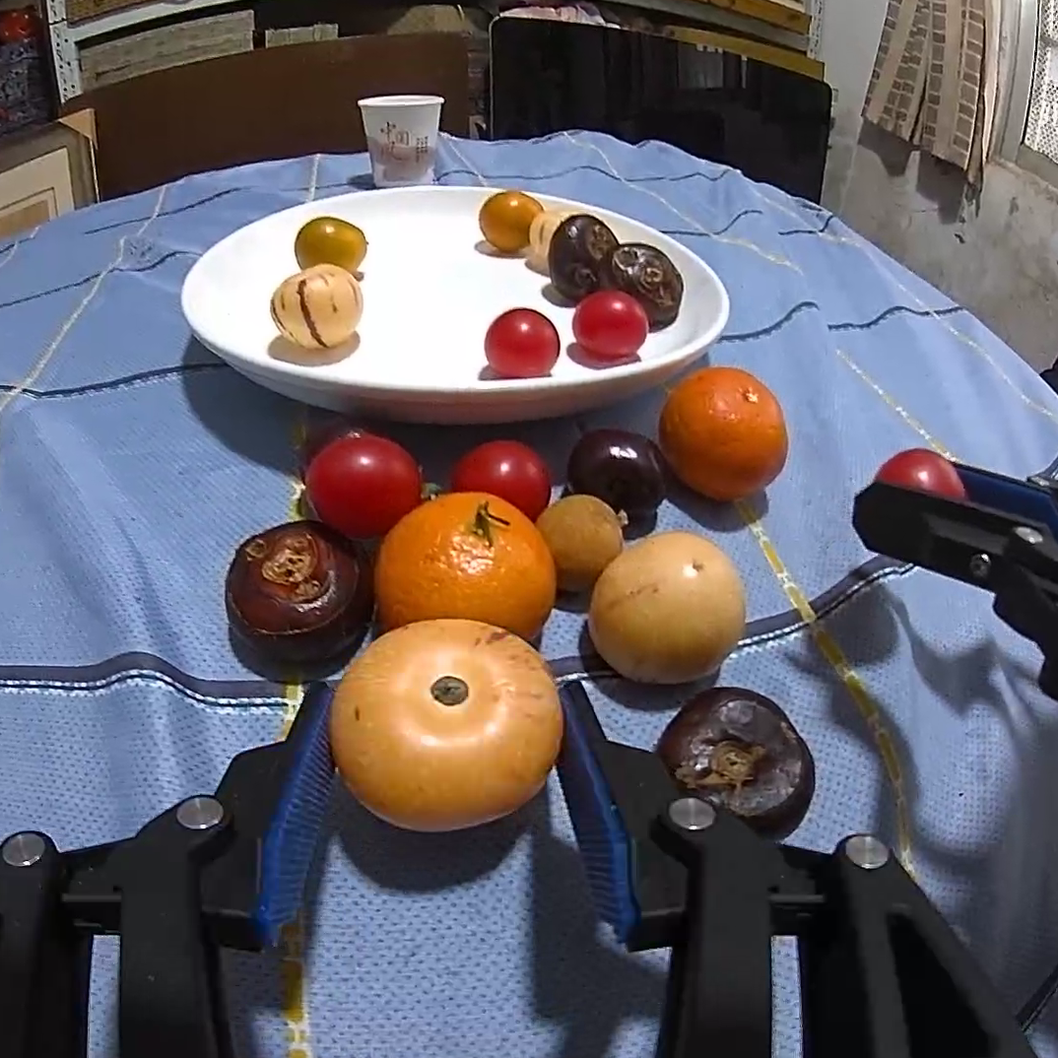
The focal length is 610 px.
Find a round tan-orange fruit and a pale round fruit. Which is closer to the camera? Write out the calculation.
Round tan-orange fruit: at (448, 724), depth: about 10.2 cm
Pale round fruit: at (667, 608), depth: about 13.6 cm
Compare the depths: 10.2 < 13.6
Answer: round tan-orange fruit
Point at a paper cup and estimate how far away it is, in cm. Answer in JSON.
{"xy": [401, 140], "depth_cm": 42.3}
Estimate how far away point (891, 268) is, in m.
0.371
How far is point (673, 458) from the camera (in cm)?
19.4
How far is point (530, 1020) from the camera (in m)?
0.098
